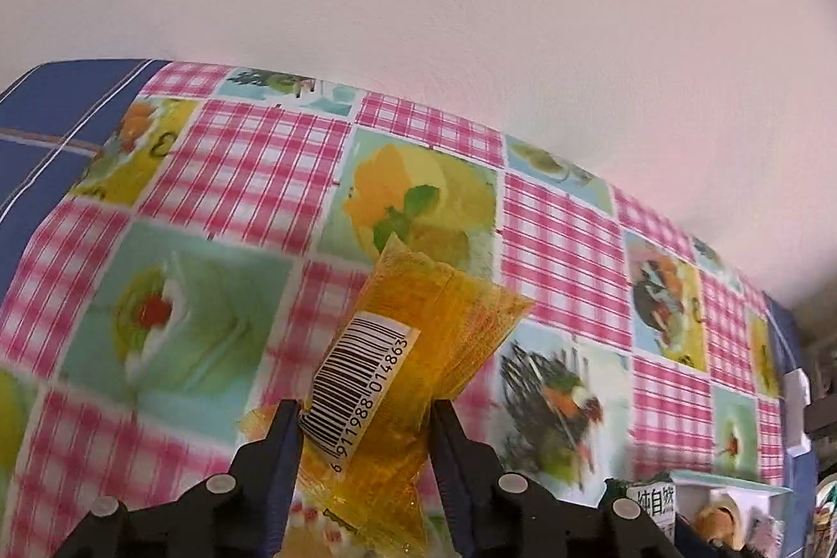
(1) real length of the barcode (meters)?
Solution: 0.043
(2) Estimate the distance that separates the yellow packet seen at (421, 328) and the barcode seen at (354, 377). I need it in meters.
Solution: 0.025
